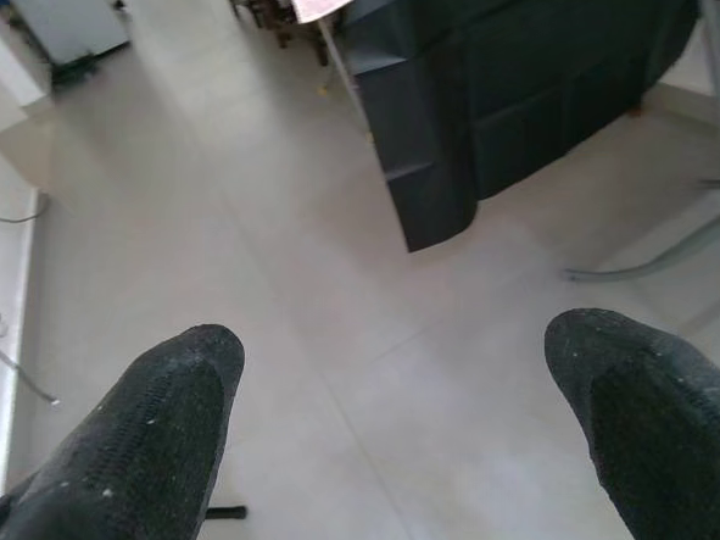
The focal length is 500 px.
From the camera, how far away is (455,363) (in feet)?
3.059

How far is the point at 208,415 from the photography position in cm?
8.2

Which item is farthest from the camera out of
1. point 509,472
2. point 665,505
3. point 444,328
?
point 444,328

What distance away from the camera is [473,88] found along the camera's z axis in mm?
829

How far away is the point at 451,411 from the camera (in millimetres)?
877

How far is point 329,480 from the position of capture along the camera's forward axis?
0.861m

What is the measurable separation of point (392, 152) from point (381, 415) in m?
0.469

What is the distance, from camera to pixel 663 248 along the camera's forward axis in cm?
96.7

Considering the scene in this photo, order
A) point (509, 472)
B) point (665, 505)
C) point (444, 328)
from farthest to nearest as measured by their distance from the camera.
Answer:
point (444, 328) → point (509, 472) → point (665, 505)

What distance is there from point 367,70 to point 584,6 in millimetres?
394

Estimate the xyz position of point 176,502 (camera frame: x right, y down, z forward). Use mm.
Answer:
(-25, 32, 67)

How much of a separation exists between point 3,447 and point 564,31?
1342 millimetres

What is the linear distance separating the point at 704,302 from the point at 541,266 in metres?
0.290

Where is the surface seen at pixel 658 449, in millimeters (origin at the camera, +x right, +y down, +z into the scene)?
(41, 25, 67)

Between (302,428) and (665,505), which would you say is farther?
(302,428)

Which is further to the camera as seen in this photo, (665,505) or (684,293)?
(684,293)

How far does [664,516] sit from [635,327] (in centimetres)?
2.9

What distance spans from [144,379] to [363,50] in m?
0.725

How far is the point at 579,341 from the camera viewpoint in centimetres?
8.8

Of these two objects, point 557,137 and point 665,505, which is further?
point 557,137

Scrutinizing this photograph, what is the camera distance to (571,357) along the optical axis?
0.293 ft

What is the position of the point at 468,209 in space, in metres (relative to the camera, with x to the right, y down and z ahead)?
(0.211, -0.118, 0.964)

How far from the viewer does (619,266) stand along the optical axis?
0.968 metres
